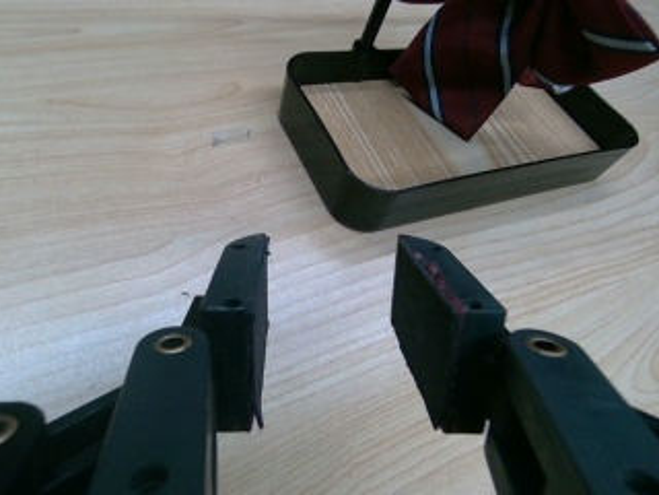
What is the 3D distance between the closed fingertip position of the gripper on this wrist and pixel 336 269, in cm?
8.5

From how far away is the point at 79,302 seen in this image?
15.7 cm

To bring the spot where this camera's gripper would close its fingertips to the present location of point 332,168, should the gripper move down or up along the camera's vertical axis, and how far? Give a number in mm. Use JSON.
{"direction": "up", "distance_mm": 43}

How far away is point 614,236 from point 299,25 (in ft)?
0.766

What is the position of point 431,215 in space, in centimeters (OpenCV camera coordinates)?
(5.0, -1.6, 22.9)

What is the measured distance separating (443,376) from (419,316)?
0.014m

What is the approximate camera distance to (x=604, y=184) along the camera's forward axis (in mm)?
292

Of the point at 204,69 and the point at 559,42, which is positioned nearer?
the point at 559,42

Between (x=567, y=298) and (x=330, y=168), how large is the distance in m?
0.133

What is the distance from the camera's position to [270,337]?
0.564 feet

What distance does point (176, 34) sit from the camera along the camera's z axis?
0.852 ft

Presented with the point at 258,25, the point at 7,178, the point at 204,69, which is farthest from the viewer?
the point at 258,25

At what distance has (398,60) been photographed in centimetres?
25.8

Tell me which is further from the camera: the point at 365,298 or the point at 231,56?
the point at 231,56

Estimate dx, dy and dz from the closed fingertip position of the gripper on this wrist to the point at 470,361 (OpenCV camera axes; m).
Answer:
(0.024, 0.012, -0.037)

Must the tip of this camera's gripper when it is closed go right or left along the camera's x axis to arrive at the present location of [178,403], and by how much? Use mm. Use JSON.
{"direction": "left", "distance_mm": 18}

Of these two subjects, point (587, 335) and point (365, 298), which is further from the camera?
point (587, 335)

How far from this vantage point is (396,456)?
161 mm

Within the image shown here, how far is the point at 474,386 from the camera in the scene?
3.08 inches

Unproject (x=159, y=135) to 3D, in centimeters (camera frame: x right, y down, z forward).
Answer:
(-8.3, -5.5, 21.2)

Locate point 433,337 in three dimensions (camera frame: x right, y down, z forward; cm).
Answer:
(1.9, 1.6, 8.4)

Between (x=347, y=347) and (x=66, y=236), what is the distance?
0.394 feet

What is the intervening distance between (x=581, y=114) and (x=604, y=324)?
14.8cm

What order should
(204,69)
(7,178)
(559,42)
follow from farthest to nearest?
1. (204,69)
2. (559,42)
3. (7,178)

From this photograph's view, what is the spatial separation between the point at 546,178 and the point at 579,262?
0.048 meters

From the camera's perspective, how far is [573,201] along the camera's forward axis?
274mm

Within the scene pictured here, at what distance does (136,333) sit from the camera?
0.157 m
